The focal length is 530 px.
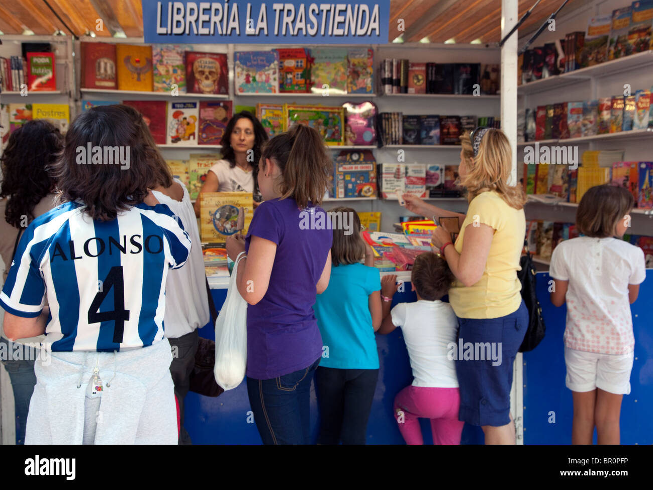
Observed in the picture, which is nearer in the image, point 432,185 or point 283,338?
point 283,338

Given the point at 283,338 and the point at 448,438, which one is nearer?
the point at 283,338

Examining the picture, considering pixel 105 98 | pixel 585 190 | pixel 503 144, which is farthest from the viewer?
pixel 105 98

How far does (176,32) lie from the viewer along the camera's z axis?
2.48 m

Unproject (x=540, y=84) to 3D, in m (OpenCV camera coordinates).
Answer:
(1.92, -1.44, 4.80)

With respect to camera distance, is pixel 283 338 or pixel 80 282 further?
pixel 283 338

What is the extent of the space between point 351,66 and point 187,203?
349 centimetres

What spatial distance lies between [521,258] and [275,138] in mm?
1257

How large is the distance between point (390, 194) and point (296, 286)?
359cm

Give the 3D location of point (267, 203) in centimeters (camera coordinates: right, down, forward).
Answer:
(-18, -12, 162)

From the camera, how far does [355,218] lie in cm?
210

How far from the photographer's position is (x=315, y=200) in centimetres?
171

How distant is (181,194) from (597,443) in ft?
6.84

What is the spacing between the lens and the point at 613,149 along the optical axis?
162 inches

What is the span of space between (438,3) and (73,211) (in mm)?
3575

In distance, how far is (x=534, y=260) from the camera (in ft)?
15.6

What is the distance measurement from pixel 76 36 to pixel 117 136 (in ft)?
13.5

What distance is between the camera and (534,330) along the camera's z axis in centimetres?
226

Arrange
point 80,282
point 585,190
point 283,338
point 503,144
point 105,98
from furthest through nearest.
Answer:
1. point 105,98
2. point 585,190
3. point 503,144
4. point 283,338
5. point 80,282

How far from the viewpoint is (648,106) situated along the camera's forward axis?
3390 millimetres

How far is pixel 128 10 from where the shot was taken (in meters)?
4.03

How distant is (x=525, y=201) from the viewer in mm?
2149

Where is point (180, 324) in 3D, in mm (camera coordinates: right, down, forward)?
(-486, 265, 1779)
